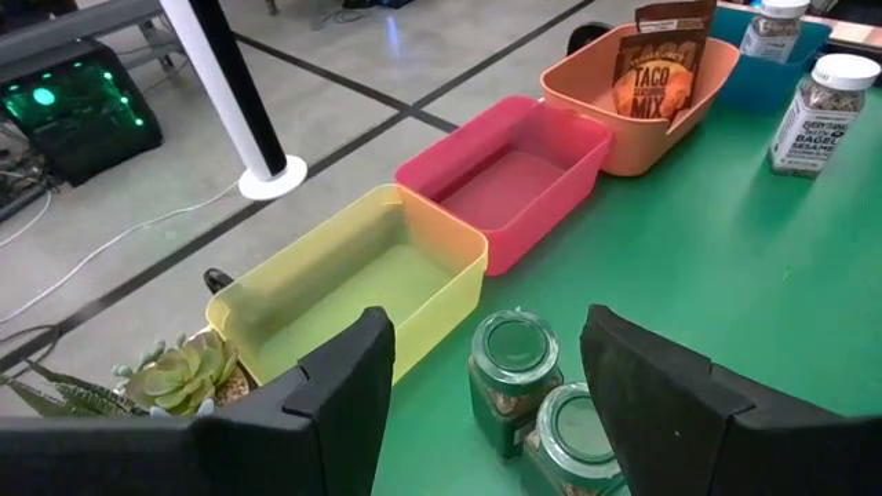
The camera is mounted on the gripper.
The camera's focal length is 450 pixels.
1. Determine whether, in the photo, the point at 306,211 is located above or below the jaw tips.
In the photo, the point at 306,211 is above the jaw tips.
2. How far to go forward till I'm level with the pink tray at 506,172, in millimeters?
I'd say 402 mm.
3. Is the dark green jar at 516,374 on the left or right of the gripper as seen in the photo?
Right for the dark green jar at 516,374.
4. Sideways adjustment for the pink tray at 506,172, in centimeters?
5.7 cm to the right or so.
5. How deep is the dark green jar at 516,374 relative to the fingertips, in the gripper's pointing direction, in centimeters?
9.3 cm or so.
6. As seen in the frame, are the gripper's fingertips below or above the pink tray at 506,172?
In the frame, the gripper's fingertips are below the pink tray at 506,172.
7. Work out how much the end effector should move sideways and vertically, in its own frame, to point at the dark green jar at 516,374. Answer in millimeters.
Go 25 mm to the right and 79 mm down.
